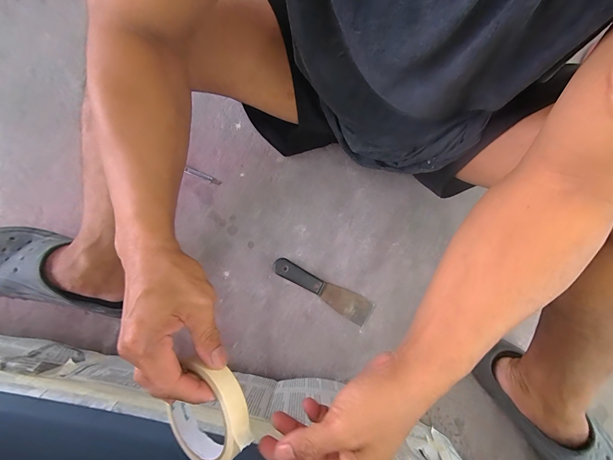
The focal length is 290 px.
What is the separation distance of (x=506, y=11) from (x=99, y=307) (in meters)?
0.62

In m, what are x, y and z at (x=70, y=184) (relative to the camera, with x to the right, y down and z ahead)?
(-0.468, -0.090, 0.577)

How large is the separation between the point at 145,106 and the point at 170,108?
0.090 ft

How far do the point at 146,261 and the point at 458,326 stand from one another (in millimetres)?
263

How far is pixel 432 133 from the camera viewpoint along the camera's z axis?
0.40m

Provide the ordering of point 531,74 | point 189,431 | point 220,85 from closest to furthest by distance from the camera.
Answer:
point 531,74 → point 189,431 → point 220,85

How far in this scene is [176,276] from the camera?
246mm

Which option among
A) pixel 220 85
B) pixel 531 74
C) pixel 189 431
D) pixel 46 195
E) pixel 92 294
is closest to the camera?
pixel 531 74

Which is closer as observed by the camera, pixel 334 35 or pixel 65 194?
pixel 334 35

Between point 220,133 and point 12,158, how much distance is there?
0.41 m

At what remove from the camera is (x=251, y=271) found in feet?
1.82

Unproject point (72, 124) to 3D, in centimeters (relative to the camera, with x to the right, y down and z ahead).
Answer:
(-50.4, -22.9, 62.5)

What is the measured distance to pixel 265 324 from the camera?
53.7 cm

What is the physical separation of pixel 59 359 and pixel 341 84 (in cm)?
54.1

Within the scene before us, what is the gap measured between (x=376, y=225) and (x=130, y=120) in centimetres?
44.4

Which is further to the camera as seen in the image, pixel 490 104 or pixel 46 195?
pixel 46 195

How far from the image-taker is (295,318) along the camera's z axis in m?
0.54

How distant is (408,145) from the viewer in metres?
0.43

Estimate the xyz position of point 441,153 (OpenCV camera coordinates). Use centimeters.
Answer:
(19.3, -10.9, 41.4)

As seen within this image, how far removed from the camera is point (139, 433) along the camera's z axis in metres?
0.31

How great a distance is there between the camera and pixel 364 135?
43.8 cm

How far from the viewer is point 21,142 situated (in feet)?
1.94

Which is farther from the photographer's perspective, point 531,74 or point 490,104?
point 490,104
